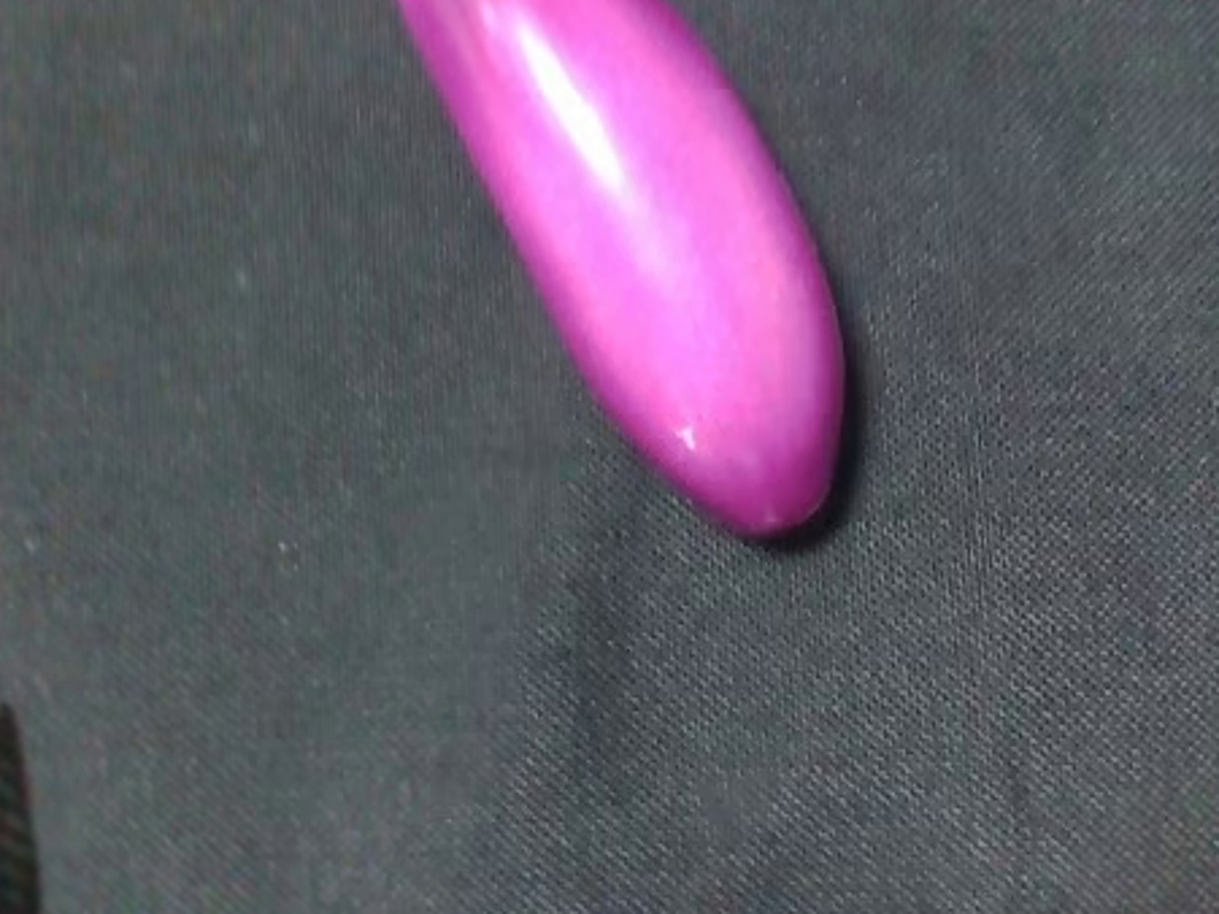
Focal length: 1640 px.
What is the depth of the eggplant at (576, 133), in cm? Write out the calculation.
Actual size: about 4.8 cm
Edges: (486, 182), (712, 61)
Size in pixels = sqrt((712 - 486)^2 + (182 - 61)^2) = 256 px
Distance from the camera = focal length * actual size / size in pixels = 1640 * 4.8 / 256 = 30.8 cm
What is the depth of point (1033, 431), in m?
0.315
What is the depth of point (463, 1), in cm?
30.5
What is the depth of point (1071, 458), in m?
0.314
